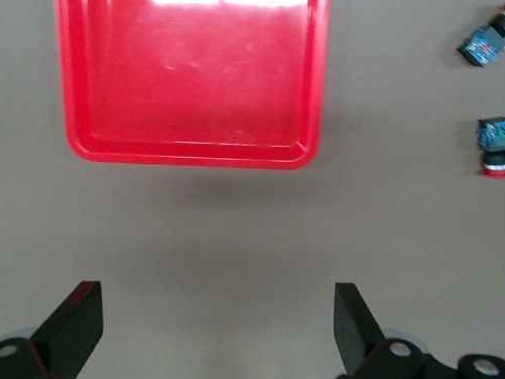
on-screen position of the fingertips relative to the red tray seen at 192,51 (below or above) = Below.
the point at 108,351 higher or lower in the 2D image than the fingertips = Lower.
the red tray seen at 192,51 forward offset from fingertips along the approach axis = 36.6 centimeters.
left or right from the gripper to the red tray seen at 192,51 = Left.
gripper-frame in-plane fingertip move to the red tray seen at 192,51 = Left 5.8 centimeters, up 14.9 centimeters.
